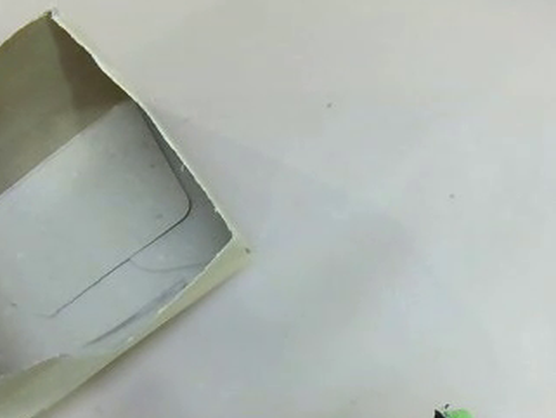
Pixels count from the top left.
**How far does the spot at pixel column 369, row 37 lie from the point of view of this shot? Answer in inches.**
10.0 inches or so.

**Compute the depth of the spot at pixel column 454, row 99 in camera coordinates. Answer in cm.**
Roughly 24.8 centimeters.

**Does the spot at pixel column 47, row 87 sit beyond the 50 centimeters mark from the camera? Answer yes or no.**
no

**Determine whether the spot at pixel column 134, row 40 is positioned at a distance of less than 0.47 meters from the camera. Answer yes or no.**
yes

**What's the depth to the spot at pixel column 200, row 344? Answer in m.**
0.235 meters.

